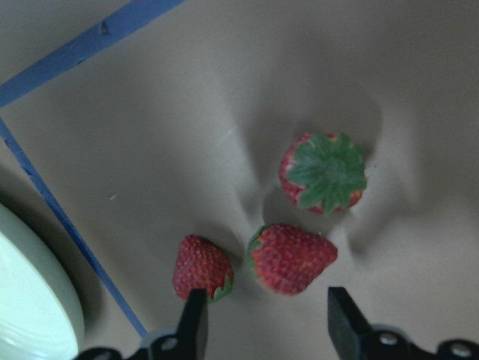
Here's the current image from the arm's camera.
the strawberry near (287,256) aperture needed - 32 mm.
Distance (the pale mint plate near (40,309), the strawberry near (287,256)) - 231 mm.
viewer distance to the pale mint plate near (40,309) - 274 mm.
